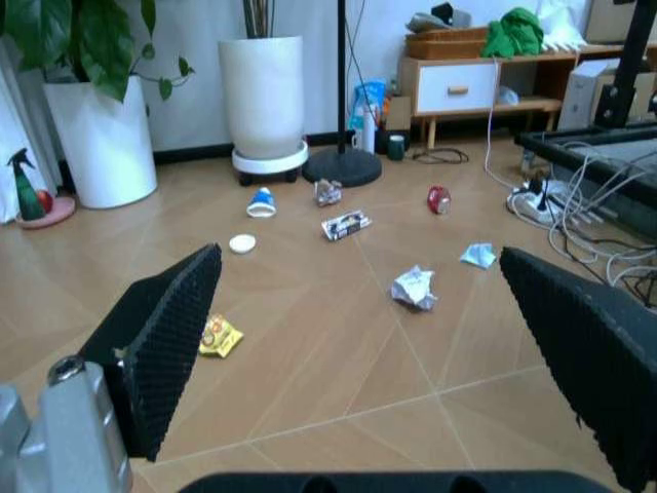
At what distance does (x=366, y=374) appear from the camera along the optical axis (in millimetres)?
757

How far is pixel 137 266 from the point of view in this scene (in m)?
1.12

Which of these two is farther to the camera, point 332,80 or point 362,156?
point 332,80

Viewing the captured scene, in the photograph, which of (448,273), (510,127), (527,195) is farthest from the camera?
(510,127)

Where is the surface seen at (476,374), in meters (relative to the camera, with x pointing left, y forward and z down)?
(-0.341, 0.750, 0.217)

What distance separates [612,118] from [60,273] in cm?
236.4

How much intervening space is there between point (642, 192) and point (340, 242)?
0.99 m

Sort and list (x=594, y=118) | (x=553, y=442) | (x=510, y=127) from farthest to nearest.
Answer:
(x=510, y=127), (x=594, y=118), (x=553, y=442)

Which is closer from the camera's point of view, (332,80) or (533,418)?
(533,418)

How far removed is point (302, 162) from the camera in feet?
5.44

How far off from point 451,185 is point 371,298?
83.2 cm

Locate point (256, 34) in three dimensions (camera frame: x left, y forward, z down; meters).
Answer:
(0.331, 1.539, -0.745)

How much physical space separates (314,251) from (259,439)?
0.59 metres

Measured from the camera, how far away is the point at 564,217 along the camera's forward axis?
1.22 metres

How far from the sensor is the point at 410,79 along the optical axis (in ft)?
6.17

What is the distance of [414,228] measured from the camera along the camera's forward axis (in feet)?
4.13

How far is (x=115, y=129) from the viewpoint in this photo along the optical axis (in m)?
1.41

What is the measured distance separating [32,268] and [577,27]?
116.46 inches

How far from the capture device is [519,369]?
757 mm

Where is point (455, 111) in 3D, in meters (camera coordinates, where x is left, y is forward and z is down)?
(-0.733, 1.886, -0.582)

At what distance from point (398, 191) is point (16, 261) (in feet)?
4.93

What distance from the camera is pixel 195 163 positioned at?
6.286 feet
